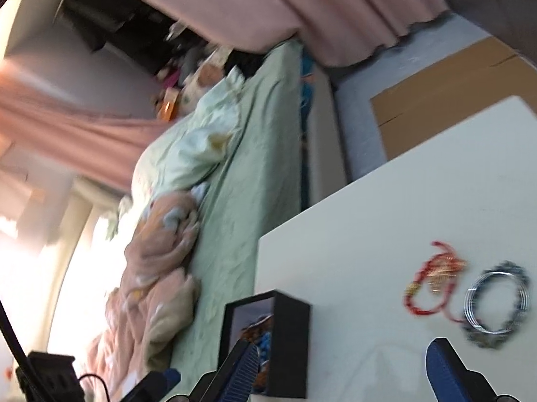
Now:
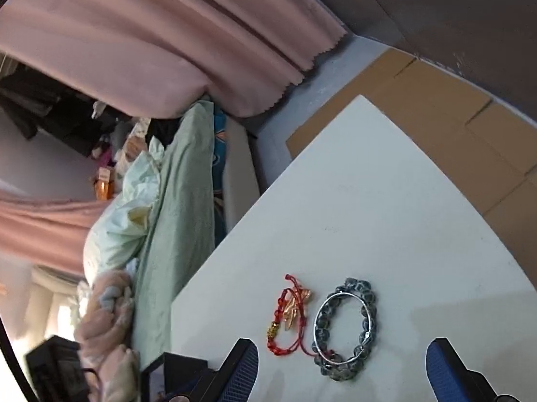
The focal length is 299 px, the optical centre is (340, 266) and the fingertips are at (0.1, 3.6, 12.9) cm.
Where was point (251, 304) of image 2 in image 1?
[384, 259]
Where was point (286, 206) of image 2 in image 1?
[434, 176]
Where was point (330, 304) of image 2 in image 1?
[487, 279]
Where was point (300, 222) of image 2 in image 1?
[451, 195]
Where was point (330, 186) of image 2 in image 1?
[486, 171]
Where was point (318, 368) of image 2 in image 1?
[462, 333]
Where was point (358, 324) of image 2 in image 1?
[510, 302]
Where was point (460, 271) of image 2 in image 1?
out of view
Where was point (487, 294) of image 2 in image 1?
out of view
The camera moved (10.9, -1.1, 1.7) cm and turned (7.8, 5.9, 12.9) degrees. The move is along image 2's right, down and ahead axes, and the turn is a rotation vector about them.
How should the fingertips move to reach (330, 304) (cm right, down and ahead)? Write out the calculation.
Match in image 1: (487, 279)
Lens distortion: too large to triangulate
Depth: about 22.6 cm
Right of the camera = (x - centre x) * depth / focal length = (330 - 340) * 22.6 / 299 = -0.8 cm
Down from the camera = (y - centre y) * depth / focal length = (304 - 266) * 22.6 / 299 = 2.9 cm
From the fingertips = (right, down, depth) - fingertips = (-0.8, 2.9, 22.6) - (0.1, 3.6, 12.9) = (-0.9, -0.7, 9.7) cm
If I closed now, would that point be between the fingertips? no
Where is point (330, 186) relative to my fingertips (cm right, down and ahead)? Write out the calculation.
Match in image 1: (486, 171)
Lens distortion: too large to triangulate
Depth: about 27.4 cm
Right of the camera: about -0.9 cm
Down from the camera: about -7.6 cm
From the fingertips = (right, down, depth) - fingertips = (-0.9, -7.6, 27.4) - (0.1, 3.6, 12.9) = (-1.0, -11.2, 14.5) cm
If I closed now, would that point be between the fingertips? no
